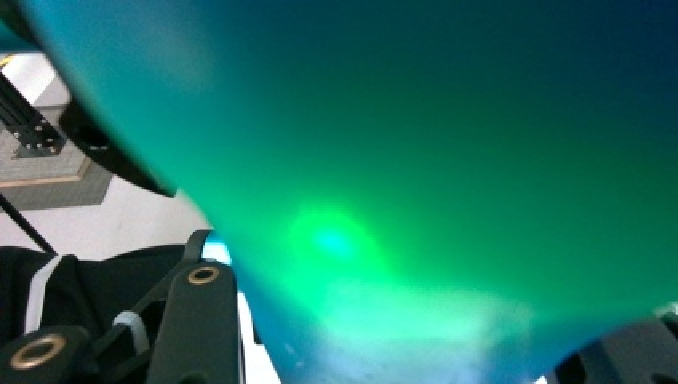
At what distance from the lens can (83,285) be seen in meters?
0.35

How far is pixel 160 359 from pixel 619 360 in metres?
0.07

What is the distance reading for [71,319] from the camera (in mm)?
328

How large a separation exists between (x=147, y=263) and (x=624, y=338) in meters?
0.44

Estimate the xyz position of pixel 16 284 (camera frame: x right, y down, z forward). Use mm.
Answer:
(-326, 94, 350)

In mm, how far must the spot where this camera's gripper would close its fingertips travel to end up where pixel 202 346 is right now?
67

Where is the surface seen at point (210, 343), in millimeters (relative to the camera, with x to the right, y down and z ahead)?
(-21, 25, 56)

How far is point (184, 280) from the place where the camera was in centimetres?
7.1

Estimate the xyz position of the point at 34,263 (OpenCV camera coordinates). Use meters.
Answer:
(-0.333, 0.079, 0.378)

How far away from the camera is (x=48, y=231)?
3.539ft

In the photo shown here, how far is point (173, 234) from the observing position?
1059 millimetres

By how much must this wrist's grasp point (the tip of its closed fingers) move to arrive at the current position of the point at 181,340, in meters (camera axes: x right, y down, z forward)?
(-0.035, 0.018, -0.056)

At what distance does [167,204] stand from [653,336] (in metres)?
1.25

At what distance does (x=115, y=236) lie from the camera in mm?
1058

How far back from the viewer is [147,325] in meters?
0.07

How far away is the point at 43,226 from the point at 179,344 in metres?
1.38

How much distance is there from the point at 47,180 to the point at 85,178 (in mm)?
132

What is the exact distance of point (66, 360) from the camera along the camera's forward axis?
52 mm

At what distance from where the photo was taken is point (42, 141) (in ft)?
4.24
